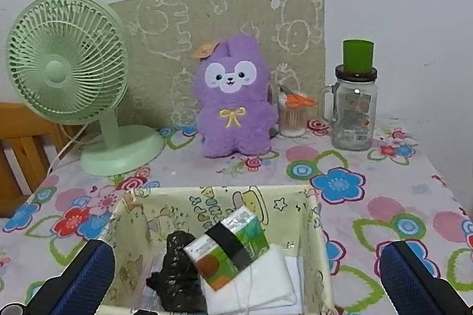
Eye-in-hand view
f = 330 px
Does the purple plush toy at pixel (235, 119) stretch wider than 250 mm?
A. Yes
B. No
B

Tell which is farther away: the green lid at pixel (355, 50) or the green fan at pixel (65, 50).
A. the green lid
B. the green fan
A

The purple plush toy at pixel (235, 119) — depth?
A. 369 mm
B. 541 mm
B

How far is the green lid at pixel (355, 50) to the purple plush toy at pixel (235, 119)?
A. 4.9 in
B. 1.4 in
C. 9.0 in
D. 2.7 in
C

